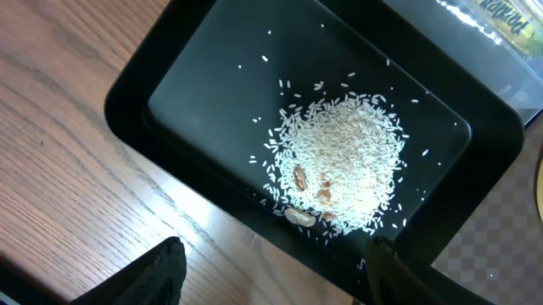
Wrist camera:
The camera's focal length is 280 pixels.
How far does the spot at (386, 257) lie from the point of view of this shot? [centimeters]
Roughly 7.4 centimeters from the viewpoint.

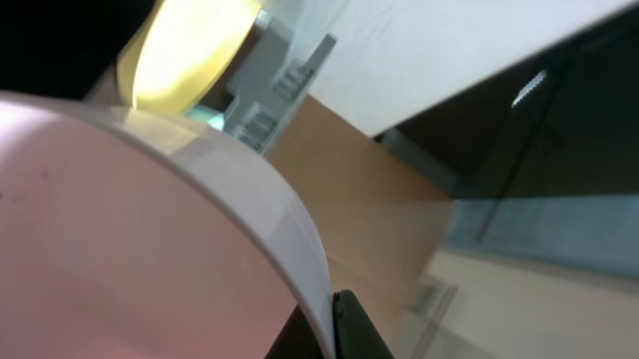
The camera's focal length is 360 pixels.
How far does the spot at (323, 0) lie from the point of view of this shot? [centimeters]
Roughly 68.2 centimeters from the viewpoint.

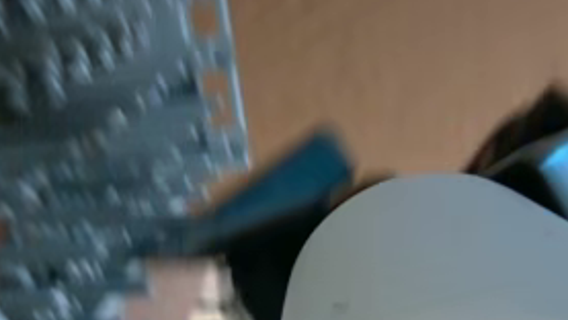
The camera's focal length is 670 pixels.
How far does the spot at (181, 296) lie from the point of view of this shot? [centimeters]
Roughly 77.5 centimeters from the viewpoint.

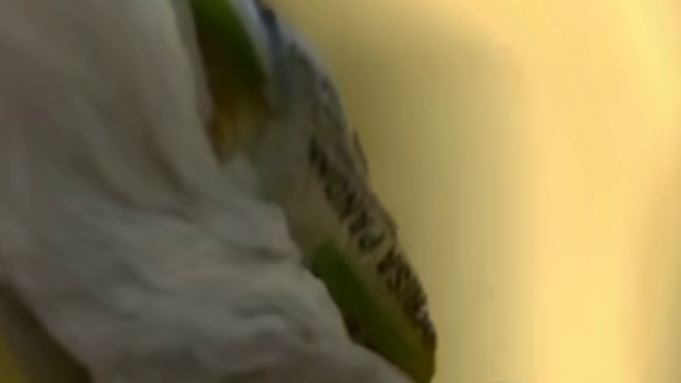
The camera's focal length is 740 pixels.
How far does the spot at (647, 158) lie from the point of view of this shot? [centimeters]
Roughly 13.1 centimeters from the viewpoint.

